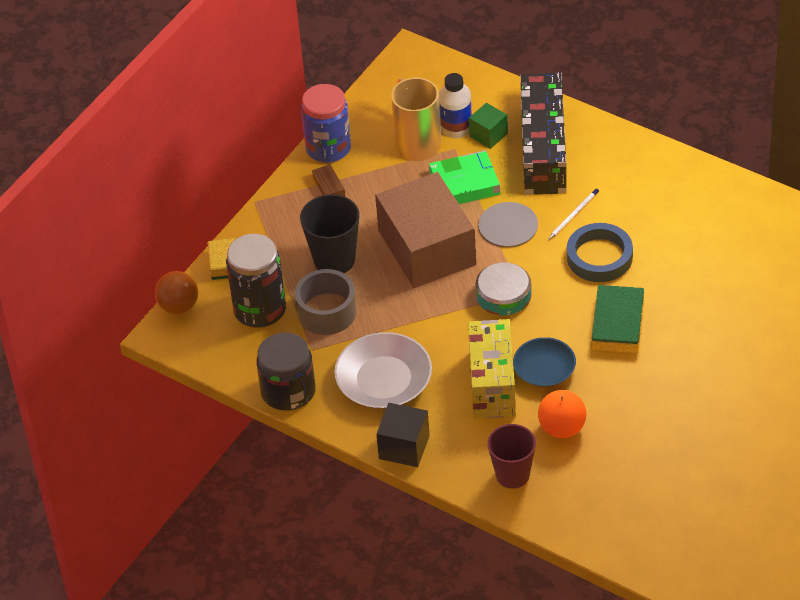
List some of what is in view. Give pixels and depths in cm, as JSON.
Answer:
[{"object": "box", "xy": [543, 134], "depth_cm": 440.3}, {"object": "coaster", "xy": [508, 224], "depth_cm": 437.3}]

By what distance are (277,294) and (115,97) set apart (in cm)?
45.5

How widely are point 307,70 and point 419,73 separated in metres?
1.36

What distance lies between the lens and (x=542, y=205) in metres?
4.40

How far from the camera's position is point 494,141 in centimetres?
448.6

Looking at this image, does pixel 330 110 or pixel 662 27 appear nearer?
pixel 330 110

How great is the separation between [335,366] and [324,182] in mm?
384

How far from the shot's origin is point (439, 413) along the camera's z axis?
13.584 feet

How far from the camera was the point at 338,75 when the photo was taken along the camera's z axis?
5926 mm

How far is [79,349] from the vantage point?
4643 mm

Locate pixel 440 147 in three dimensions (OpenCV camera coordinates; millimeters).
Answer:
(65, -246, 4493)

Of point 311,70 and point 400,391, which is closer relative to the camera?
point 400,391

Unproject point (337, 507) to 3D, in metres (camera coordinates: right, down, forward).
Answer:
(-0.116, 0.386, 5.182)

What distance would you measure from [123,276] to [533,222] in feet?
2.44

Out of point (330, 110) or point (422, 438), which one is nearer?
point (422, 438)

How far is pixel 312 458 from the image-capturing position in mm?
5260

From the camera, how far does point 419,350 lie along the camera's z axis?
4197 mm

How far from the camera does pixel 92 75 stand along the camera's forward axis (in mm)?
5967
